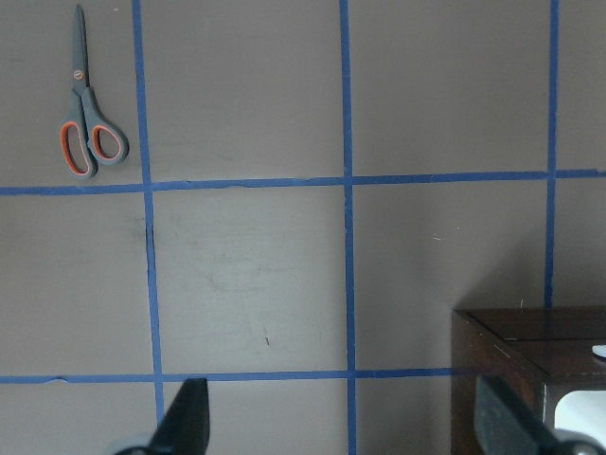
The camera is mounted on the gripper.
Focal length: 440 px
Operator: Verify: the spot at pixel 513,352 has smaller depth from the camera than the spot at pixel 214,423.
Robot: yes
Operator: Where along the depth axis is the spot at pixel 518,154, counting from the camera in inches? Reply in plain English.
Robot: That's 20.3 inches.
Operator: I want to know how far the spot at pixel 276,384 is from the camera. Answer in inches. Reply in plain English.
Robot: Somewhere near 21.4 inches.
